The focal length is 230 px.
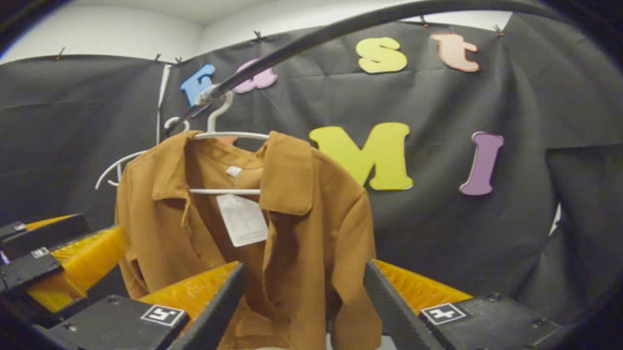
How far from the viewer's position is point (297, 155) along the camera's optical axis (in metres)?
0.265

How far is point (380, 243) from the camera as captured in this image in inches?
29.47

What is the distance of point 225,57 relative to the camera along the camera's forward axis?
846mm

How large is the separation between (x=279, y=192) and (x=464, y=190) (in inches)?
24.02

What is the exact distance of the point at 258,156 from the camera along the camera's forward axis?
0.325m

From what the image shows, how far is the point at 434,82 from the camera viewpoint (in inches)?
23.17

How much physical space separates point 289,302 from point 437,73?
829 millimetres

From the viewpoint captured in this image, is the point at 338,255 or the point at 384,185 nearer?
the point at 338,255

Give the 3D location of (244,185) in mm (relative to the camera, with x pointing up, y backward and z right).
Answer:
(-14, -299, -91)

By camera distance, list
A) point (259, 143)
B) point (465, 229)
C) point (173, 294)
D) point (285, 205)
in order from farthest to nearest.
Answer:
point (259, 143) → point (465, 229) → point (285, 205) → point (173, 294)

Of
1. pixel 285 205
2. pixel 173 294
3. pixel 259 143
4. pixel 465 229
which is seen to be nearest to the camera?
pixel 173 294

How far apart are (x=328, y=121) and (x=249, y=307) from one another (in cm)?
68.4

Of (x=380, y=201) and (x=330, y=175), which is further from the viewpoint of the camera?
(x=380, y=201)

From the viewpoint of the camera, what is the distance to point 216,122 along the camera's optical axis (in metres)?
0.894

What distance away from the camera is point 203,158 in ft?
0.976

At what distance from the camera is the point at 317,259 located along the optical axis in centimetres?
26.5

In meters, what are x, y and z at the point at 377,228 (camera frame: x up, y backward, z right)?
(-0.206, -0.748, 0.233)

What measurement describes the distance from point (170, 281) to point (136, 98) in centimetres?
107.4

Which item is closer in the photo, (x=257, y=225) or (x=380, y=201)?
(x=257, y=225)

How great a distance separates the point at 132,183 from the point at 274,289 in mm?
288

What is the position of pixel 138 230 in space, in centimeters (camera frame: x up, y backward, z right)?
(-8.4, -24.0, -25.2)

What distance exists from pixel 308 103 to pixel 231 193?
61.2cm

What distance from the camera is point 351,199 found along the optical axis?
0.930 ft
